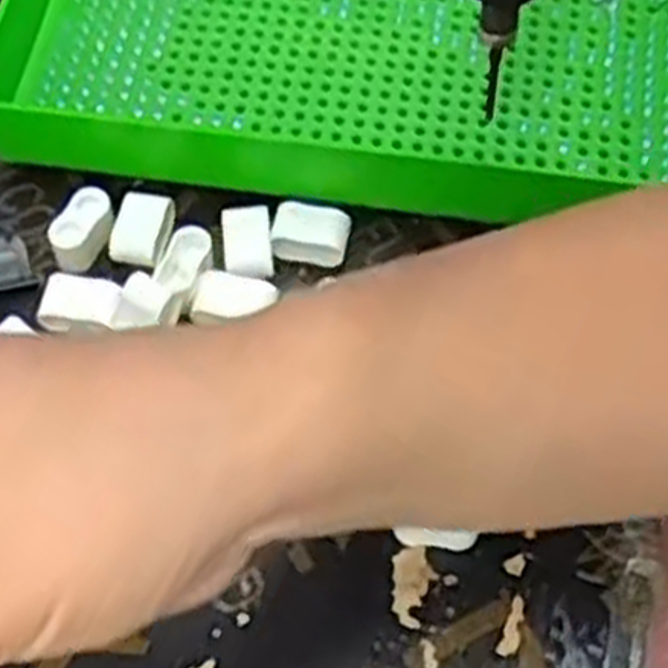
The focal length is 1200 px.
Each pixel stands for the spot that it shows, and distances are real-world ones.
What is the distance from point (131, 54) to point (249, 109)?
0.165 ft

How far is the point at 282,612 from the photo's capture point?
346 mm

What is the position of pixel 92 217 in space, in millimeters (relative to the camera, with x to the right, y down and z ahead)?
(-81, -39, 401)

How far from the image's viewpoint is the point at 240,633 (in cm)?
34.3

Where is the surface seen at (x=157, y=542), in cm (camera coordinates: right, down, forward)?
(-3.2, 3.8, 21.8)

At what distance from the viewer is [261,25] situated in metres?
0.44

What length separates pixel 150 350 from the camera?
23.7cm

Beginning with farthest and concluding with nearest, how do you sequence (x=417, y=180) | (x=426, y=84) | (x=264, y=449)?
(x=426, y=84) → (x=417, y=180) → (x=264, y=449)

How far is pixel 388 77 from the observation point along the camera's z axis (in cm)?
43.0

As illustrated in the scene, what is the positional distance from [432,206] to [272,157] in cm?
5.5

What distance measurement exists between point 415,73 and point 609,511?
0.19 metres

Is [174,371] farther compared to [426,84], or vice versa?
[426,84]

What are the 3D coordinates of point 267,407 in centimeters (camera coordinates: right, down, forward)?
(-1.3, 1.4, 23.1)

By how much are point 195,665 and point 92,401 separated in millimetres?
141

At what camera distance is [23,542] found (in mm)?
211

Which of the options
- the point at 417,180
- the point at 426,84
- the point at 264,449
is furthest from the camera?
the point at 426,84

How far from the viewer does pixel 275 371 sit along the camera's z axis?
23.7 centimetres

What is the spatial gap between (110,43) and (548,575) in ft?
0.81

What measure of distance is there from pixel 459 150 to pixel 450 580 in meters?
0.15

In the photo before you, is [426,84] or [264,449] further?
[426,84]

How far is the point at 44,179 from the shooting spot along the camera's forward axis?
0.42 m

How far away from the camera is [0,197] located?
42.0 cm
